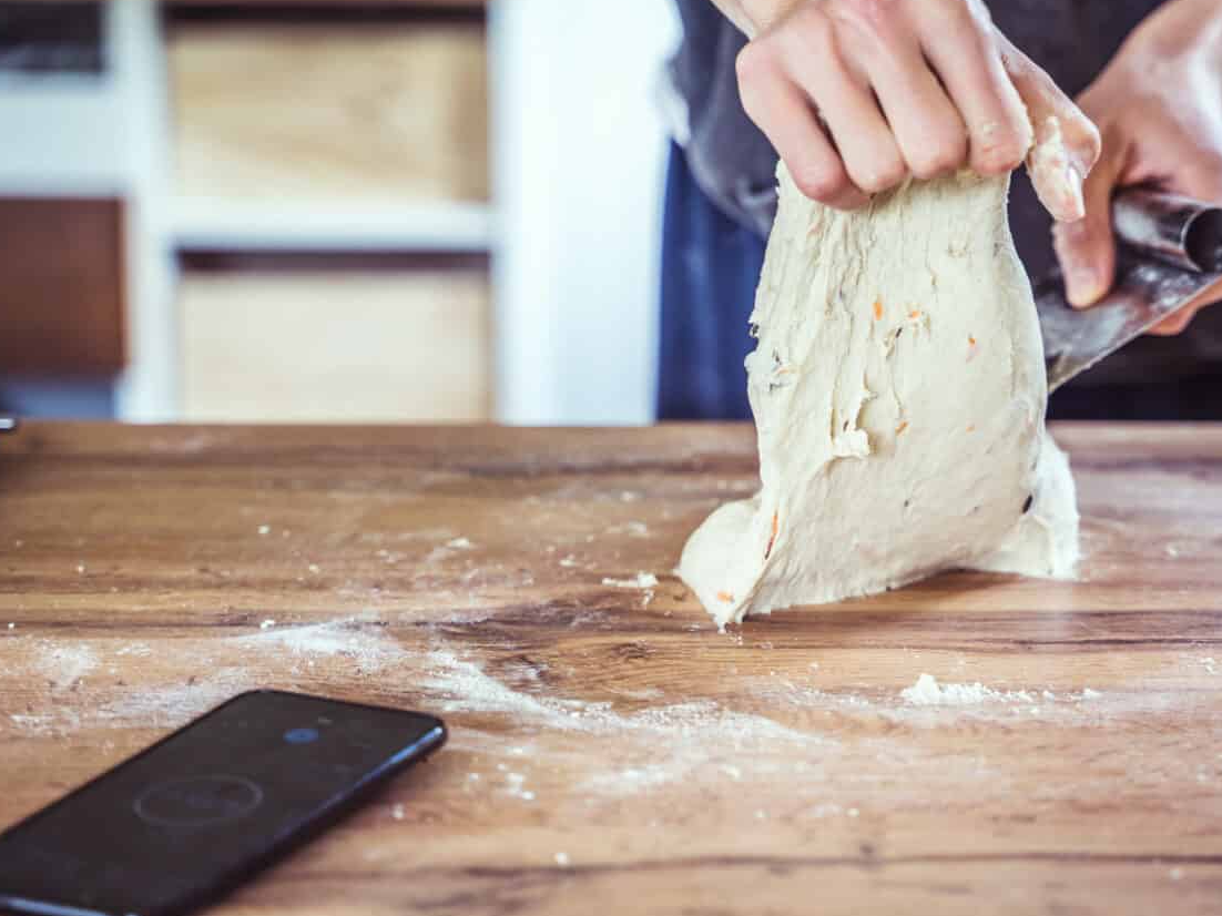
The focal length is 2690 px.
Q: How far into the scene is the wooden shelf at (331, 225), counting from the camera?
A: About 2803 millimetres.
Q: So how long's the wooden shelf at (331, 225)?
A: About 330 millimetres.
